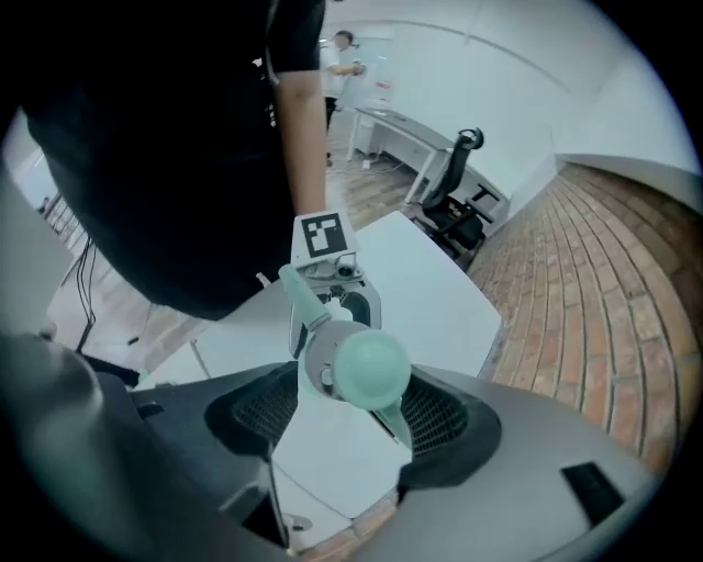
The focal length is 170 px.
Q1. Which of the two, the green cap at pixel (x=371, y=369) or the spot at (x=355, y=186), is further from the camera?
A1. The spot at (x=355, y=186).

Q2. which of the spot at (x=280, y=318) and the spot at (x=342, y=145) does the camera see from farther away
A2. The spot at (x=342, y=145).

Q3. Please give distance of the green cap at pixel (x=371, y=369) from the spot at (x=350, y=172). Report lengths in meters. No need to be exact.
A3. 2.4 m.

